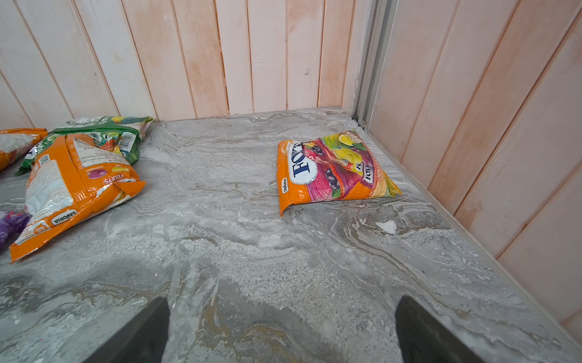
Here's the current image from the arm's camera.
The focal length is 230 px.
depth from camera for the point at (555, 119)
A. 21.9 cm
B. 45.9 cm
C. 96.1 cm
A. 21.9 cm
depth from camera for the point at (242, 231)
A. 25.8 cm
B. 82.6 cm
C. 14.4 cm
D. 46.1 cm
A. 25.8 cm
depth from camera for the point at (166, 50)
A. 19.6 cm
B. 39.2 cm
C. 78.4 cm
B. 39.2 cm
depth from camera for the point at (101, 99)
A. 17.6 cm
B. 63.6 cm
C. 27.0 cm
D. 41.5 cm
D. 41.5 cm
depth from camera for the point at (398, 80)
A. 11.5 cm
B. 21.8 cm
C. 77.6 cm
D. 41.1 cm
D. 41.1 cm
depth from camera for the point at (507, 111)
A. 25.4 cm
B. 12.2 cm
A. 25.4 cm
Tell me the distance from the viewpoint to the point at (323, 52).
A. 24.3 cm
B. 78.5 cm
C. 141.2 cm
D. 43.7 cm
D. 43.7 cm
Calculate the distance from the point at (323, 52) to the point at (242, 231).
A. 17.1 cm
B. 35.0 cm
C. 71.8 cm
B. 35.0 cm
